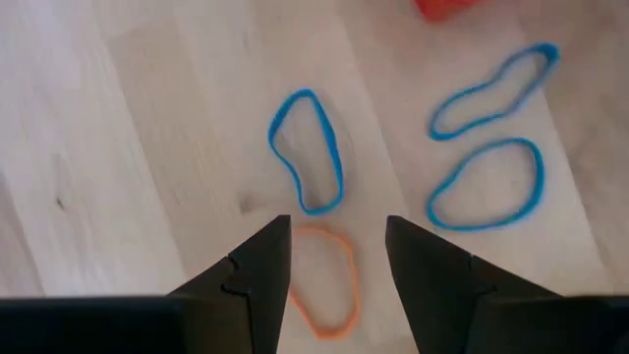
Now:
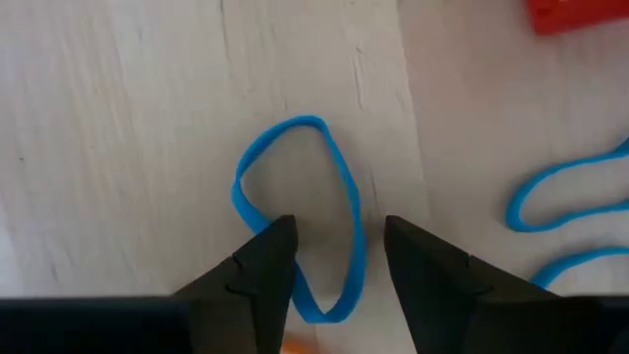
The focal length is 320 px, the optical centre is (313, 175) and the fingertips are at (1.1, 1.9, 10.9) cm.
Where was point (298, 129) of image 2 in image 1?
[299, 98]
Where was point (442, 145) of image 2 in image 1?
[385, 96]
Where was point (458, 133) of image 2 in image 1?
[393, 87]
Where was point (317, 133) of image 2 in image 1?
[310, 99]
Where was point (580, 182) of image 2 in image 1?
[472, 102]
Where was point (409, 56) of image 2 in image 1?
[354, 48]
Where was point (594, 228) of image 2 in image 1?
[485, 131]
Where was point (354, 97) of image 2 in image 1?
[326, 74]
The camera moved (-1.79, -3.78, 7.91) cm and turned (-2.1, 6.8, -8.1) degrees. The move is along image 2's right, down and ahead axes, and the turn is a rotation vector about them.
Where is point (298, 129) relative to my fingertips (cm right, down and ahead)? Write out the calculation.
Same point in image 1: (299, 98)
Lens distortion: small
Corrected for the turn = (299, 98) rotated by (2.1, -6.8, 8.1) degrees = (272, 81)
Disparity in y = 81 − 129 = -48 px
Pixels from centre = 81 − 175 = -94 px
Depth = (focal length × move down − pixels from centre × move ahead) / disparity = (320 × (-3.78) − (-94) × 7.91) / (-48) = (-1209.6 − (-743.54)) / (-48) = -466.06 / (-48) = 9.7 cm
Right of the camera = (x − centre x) × depth / focal length = (298 − 313) × 9.7 / 320 = -0.5 cm
Down from the camera = (y − centre y) × depth / focal length = (129 − 175) × 9.7 / 320 = -1.4 cm
Offset = (right, down, depth) − fingertips = (-0.5, -1.4, 9.7) − (1.1, 1.9, 10.9) = (-1.6, -3.3, -1.2) cm
Would closing now pinch that exact spot? no
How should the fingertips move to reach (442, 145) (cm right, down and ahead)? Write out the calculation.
Same point in image 1: (385, 96)
Lens distortion: small
Corrected for the turn = (385, 96) rotated by (2.1, -6.8, 8.1) degrees = (358, 93)
Disparity in x = 358 − 442 = -84 px
Pixels from centre = 358 − 313 = 45 px
Depth = (focal length × move right − pixels from centre × move ahead) / disparity = (320 × (-1.79) − 45 × 7.91) / (-84) = (-572.8 − 355.95) / (-84) = -928.75 / (-84) = 11.1 cm
Right of the camera = (x − centre x) × depth / focal length = (442 − 313) × 11.1 / 320 = 4.5 cm
Down from the camera = (y − centre y) × depth / focal length = (145 − 175) × 11.1 / 320 = -1.0 cm
Offset = (right, down, depth) − fingertips = (4.5, -1.0, 11.1) − (1.1, 1.9, 10.9) = (3.4, -2.9, 0.2) cm
Would closing now pinch that exact spot? no
